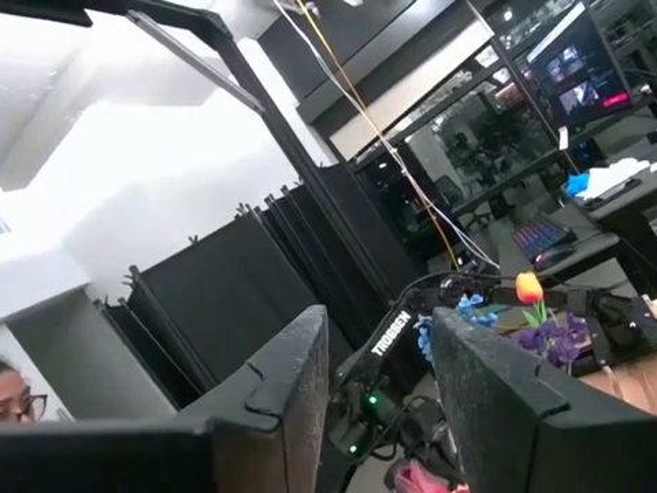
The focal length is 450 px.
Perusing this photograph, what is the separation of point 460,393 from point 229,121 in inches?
151.57

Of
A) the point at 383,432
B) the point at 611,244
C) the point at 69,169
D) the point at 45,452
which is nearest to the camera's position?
the point at 45,452

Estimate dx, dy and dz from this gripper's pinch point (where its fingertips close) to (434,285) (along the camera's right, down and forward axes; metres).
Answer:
(0.180, 0.053, 0.696)

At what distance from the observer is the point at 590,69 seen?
1.22 meters

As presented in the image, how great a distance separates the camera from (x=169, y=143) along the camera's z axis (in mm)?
3461

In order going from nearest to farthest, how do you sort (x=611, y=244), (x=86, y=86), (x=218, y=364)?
(x=611, y=244)
(x=218, y=364)
(x=86, y=86)

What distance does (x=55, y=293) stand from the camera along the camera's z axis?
341.0 centimetres

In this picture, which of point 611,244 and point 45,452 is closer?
point 45,452

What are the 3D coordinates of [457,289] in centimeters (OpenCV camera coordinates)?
(22.8, 7.6, 77.1)

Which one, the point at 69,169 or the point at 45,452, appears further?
the point at 69,169

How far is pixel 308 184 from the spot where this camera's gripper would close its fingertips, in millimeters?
877

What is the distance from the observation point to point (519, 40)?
343.3cm

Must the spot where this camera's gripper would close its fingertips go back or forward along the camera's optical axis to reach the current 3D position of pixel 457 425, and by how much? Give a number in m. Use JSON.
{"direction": "back", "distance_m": 0.022}

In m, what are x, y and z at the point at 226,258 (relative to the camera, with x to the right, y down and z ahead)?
(-0.625, 0.072, 2.757)

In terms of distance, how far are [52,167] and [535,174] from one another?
3.87 m

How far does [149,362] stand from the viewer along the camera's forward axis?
2.77m

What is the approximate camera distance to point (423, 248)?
3885 mm

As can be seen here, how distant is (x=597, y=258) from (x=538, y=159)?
2684 mm

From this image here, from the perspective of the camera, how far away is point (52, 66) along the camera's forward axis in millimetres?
2860

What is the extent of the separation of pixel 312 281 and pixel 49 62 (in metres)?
2.17

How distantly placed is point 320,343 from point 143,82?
375.2 centimetres

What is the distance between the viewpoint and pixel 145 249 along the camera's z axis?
3.36 m

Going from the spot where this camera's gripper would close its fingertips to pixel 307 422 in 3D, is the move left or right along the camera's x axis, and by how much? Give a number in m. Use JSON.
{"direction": "left", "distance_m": 0.018}

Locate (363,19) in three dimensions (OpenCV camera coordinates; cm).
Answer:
(28.6, -183.9, 357.6)

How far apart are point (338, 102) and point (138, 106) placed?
160.5 centimetres

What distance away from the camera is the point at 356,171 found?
12.639ft

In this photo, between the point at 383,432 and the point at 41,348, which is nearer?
the point at 383,432
